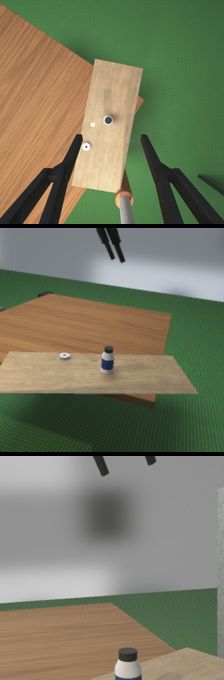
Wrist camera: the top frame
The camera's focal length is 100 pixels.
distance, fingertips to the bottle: 11.0 inches
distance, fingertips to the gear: 15.5 inches
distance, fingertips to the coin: 14.8 inches
